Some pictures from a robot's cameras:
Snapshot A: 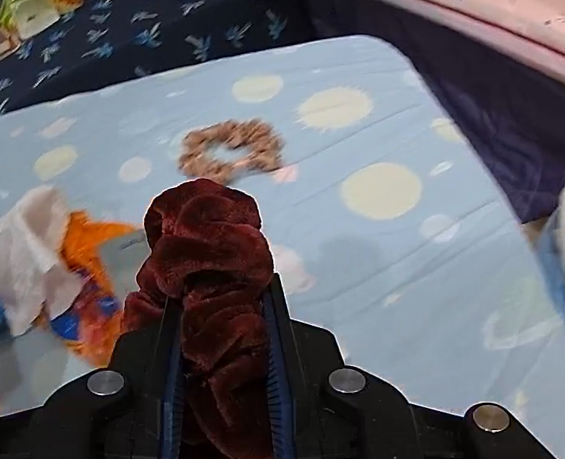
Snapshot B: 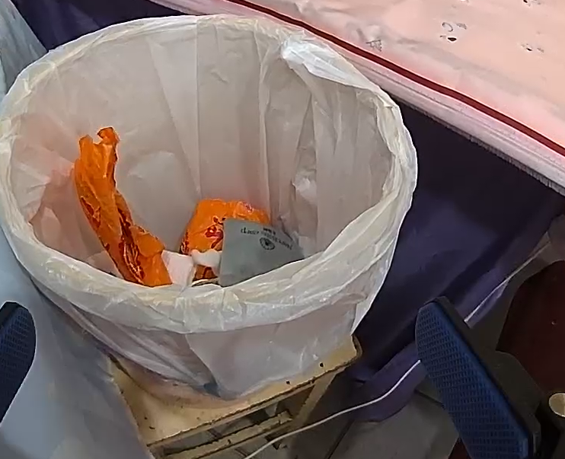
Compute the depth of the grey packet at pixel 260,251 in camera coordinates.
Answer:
39.3 centimetres
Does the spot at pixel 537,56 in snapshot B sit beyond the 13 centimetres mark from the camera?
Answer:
yes
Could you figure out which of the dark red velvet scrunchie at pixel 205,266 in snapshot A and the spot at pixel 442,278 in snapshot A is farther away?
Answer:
the spot at pixel 442,278 in snapshot A
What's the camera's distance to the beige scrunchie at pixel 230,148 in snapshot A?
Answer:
36.7 centimetres
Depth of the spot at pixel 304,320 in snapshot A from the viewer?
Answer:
25.6 centimetres
